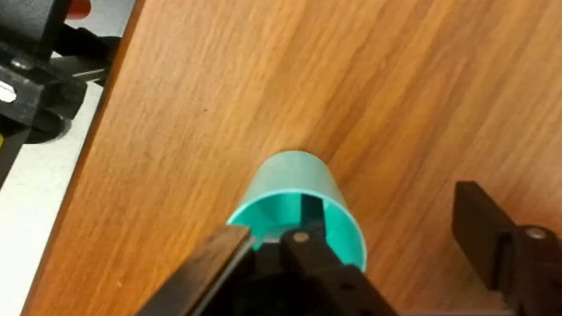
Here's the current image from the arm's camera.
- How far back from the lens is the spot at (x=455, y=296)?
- 22.4 cm
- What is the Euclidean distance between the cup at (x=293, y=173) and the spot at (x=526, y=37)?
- 11.5 cm
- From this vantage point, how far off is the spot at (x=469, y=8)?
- 18.6 cm
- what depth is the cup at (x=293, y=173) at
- 16.9 cm
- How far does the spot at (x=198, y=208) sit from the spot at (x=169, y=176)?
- 2.0 cm
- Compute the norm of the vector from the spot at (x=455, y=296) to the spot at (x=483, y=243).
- 9.7 cm
